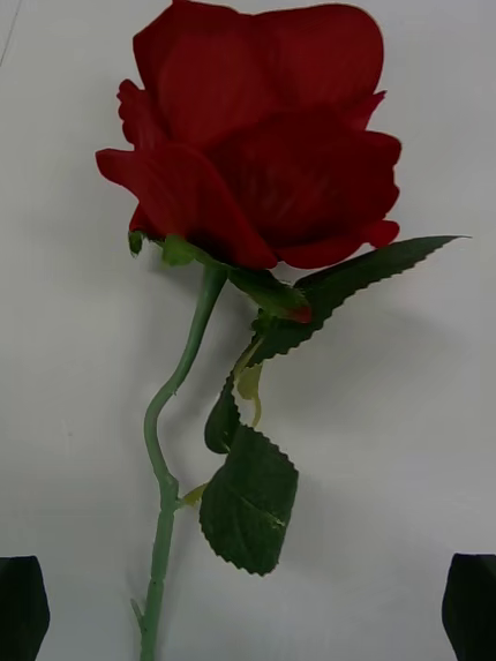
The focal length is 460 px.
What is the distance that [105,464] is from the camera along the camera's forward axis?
0.17 meters

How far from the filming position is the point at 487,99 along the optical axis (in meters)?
0.16

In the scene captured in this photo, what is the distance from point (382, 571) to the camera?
0.17 m

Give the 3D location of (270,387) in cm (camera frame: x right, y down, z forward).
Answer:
(0.8, 2.1, 16.7)

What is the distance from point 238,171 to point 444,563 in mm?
159

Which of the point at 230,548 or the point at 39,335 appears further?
the point at 39,335

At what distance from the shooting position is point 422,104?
0.16 m

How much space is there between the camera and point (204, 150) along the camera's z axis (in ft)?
0.33

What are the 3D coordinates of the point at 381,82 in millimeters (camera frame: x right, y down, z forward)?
(47, -87, 162)

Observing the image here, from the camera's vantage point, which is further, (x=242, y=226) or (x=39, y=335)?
(x=39, y=335)

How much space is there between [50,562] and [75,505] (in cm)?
2.6

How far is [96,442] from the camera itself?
0.17 metres

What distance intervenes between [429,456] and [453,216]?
87mm

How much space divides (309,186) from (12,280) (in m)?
0.12

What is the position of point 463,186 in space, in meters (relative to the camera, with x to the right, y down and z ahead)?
(0.076, -0.051, 0.163)

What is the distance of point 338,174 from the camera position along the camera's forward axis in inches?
4.25

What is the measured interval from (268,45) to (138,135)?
3.9 cm

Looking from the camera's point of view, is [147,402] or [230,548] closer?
[230,548]

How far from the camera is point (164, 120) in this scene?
10.9 cm

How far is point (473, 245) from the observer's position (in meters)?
0.16

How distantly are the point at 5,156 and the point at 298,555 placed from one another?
0.612 feet
